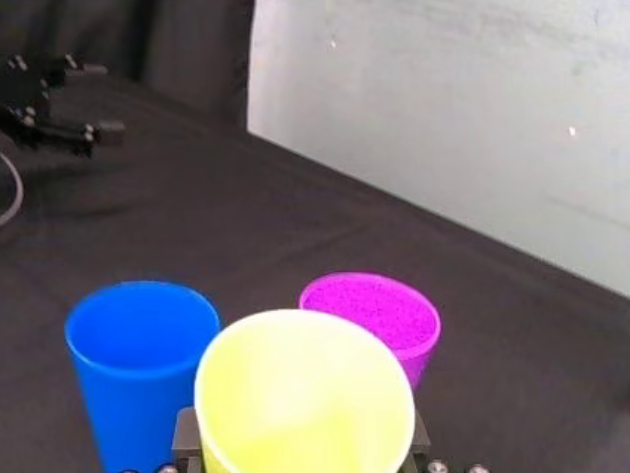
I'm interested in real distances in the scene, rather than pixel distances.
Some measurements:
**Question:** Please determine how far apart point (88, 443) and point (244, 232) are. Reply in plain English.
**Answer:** Best guess: 247 millimeters.

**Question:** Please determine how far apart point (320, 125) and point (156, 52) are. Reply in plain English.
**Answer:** Best guess: 299 millimeters.

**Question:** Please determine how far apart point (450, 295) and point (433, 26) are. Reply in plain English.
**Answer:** Best guess: 506 millimeters.

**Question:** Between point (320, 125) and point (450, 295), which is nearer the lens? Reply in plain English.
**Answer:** That's point (450, 295).

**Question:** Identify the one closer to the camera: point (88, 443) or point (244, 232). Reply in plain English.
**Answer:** point (88, 443)

